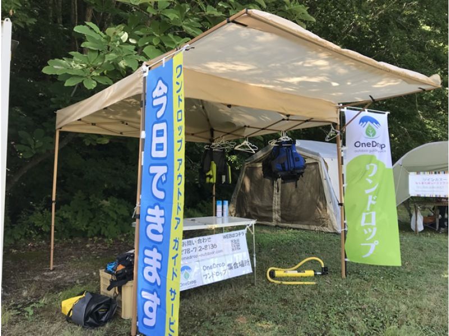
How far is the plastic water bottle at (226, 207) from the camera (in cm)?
462.9
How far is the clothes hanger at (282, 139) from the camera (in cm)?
504.9
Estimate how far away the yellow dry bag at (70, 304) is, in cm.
329.1
